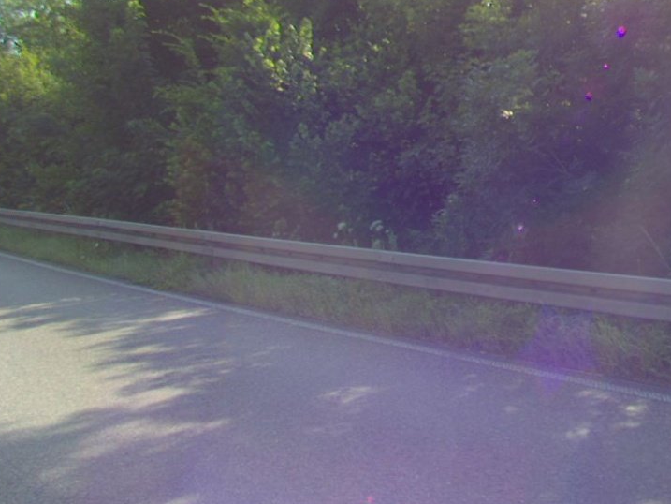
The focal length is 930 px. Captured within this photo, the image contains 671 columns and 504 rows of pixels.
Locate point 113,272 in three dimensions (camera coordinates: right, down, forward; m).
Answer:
(-3.00, 0.24, 14.12)

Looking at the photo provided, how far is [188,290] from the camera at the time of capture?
39.3 feet

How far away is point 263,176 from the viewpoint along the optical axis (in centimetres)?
1462

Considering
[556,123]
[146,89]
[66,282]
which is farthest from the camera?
[146,89]

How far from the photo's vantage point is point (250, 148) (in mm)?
14191

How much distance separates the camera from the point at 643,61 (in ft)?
30.9

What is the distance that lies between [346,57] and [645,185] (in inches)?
350

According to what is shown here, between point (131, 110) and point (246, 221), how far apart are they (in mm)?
6713

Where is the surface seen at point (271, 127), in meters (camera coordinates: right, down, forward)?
(-0.96, -1.88, 14.90)

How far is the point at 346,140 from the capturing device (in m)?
14.1

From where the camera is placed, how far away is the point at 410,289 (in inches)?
366

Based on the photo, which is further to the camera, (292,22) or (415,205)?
(292,22)

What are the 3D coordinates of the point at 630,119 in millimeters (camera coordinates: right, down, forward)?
(3178, -1378, 9749)

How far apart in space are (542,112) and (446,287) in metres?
2.09

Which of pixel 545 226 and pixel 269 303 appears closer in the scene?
pixel 545 226

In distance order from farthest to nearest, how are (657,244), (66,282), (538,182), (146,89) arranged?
(146,89), (66,282), (538,182), (657,244)

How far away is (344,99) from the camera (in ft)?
49.3

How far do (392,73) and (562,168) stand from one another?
20.2 ft

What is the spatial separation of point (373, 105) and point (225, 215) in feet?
11.3

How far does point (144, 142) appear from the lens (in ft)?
67.3

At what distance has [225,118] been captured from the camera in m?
14.7

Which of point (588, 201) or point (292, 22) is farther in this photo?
point (292, 22)

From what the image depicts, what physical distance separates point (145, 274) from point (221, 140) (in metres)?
2.70
